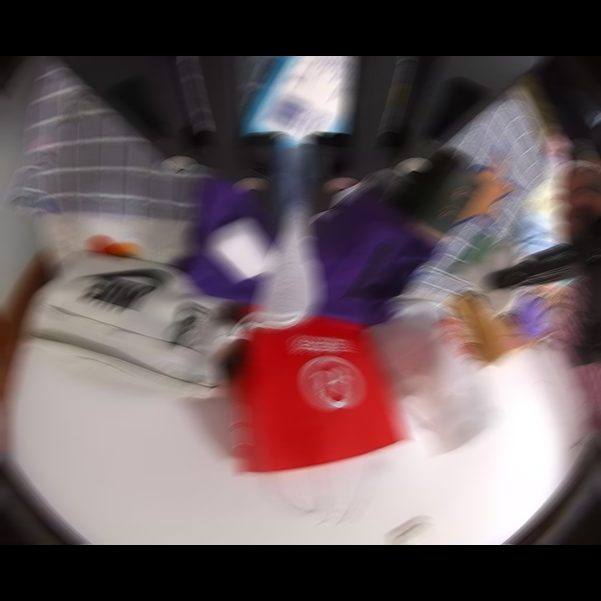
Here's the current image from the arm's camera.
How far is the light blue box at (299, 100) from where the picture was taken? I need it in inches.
About 5.8 inches.

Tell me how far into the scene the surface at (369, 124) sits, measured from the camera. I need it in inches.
About 1.9 inches.

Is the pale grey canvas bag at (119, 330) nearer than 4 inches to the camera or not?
No.

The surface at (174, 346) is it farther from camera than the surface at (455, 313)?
No.

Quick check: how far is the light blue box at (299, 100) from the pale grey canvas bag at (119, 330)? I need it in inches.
About 12.5 inches.

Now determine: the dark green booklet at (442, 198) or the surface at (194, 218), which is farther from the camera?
The surface at (194, 218).

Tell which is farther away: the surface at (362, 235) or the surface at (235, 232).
The surface at (362, 235).

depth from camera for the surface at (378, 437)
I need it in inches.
About 10.7 inches.

